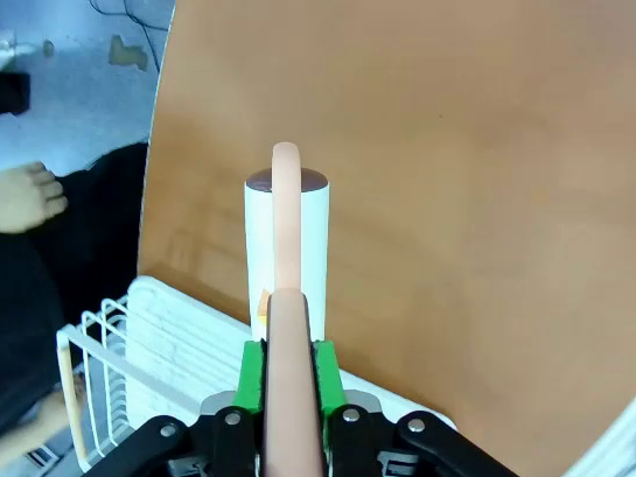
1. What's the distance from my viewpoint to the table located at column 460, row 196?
~349 mm.
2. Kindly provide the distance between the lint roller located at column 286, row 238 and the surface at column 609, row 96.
~295 mm.
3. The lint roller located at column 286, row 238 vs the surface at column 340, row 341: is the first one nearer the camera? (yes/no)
Yes.
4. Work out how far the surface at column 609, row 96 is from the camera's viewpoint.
~274 mm.
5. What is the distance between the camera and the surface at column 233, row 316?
~479 mm.
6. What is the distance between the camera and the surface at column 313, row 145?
~372 mm.
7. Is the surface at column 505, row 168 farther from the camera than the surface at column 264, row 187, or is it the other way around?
The surface at column 505, row 168.
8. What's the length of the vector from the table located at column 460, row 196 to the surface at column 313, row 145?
~137 mm.
